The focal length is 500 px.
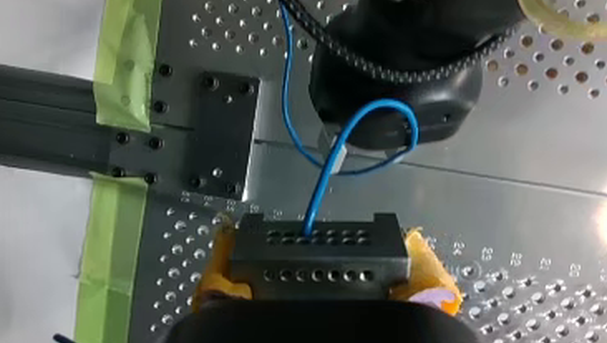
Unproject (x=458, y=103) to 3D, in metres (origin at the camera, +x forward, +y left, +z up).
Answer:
(0.200, -0.062, 0.027)

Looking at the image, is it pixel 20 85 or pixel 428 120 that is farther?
pixel 20 85

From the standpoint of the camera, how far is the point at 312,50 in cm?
38.4

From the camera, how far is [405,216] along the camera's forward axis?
37.4cm

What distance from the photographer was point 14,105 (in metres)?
0.451

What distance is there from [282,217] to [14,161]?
0.827 ft

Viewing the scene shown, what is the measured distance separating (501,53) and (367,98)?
20.4 centimetres

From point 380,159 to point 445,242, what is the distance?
0.078 m

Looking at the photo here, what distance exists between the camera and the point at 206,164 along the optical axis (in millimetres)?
404

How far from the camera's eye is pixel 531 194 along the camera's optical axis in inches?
13.95

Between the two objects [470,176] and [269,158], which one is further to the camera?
[269,158]

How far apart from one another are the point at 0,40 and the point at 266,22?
0.244 m

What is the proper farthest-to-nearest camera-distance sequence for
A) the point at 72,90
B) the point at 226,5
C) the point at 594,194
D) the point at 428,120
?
the point at 72,90
the point at 226,5
the point at 594,194
the point at 428,120

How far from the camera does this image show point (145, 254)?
0.421 meters

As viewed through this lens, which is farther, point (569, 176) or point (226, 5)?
point (226, 5)

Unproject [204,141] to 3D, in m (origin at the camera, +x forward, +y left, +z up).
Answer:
(0.405, 0.080, 0.024)

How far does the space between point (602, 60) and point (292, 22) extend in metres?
0.221

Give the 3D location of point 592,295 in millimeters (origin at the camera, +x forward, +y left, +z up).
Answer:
(348, -203, -87)

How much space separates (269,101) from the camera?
394 mm

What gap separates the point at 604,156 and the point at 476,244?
10.5 centimetres

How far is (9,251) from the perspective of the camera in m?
0.451

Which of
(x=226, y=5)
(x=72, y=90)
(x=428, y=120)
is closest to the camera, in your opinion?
(x=428, y=120)

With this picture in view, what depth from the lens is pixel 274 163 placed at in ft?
1.295
